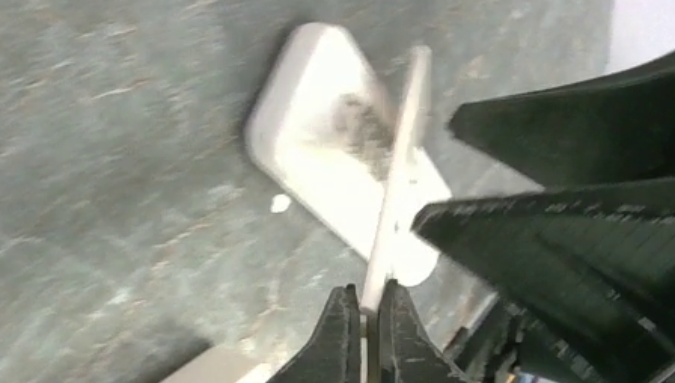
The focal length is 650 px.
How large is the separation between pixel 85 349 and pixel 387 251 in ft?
0.260

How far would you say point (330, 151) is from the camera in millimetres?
200

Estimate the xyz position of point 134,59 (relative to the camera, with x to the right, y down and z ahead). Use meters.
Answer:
(-0.049, -0.032, 0.162)

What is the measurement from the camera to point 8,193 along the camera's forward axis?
5.58 inches

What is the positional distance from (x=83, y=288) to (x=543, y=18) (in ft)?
1.124

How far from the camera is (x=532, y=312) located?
7.31 inches

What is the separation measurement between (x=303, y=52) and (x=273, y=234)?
0.062 metres

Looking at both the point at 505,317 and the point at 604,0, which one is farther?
the point at 604,0

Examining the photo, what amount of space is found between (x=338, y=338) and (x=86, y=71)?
0.088 meters

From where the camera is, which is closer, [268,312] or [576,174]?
[268,312]

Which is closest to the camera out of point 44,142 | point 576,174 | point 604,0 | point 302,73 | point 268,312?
point 44,142

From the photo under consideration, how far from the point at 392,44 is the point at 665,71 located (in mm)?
103

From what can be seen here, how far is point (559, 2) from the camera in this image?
0.432m

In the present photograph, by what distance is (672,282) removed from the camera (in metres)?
0.170

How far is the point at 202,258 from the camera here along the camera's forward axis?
7.61 inches

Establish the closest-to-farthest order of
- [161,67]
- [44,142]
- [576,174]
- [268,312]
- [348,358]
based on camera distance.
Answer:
1. [348,358]
2. [44,142]
3. [161,67]
4. [268,312]
5. [576,174]

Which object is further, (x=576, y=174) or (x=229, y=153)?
(x=576, y=174)

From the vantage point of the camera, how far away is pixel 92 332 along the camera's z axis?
166 millimetres

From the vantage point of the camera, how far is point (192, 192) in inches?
7.31

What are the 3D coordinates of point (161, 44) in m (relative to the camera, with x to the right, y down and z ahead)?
(-0.044, -0.037, 0.168)

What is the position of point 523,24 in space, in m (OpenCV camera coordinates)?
(0.111, -0.099, 0.384)

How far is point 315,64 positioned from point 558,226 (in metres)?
0.084

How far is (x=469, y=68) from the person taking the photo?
328 mm
